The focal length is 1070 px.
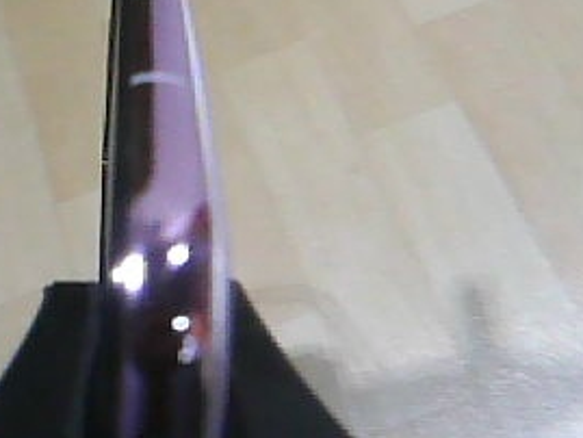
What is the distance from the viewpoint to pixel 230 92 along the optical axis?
134.5 cm

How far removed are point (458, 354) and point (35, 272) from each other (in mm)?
487

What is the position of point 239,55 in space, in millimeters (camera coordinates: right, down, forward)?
(-64, -208, 1366)

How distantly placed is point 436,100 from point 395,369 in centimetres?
33.1

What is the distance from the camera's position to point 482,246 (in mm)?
1230

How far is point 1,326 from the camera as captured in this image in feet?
4.095

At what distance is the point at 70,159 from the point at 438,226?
1.491ft

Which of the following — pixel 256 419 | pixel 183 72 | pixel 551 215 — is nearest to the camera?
pixel 256 419

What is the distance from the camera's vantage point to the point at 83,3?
56.41 inches

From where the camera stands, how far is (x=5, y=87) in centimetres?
138.9

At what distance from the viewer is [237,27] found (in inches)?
54.55

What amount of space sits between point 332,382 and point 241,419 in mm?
1102

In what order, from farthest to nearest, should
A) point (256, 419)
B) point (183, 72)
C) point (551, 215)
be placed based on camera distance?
point (551, 215) > point (183, 72) > point (256, 419)

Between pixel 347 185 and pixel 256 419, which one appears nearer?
pixel 256 419

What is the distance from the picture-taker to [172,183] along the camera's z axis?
106mm

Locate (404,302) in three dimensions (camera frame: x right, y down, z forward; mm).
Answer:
(120, 89, 1212)

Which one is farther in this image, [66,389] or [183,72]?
[183,72]

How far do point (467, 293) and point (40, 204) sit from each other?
1.683 feet

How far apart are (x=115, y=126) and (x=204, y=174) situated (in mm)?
13

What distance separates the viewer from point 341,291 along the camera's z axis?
4.012 feet

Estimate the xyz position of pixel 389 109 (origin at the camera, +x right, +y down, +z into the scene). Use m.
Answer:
(0.117, -0.131, 1.312)

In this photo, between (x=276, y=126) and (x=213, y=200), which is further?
(x=276, y=126)

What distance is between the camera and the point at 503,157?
1271 mm
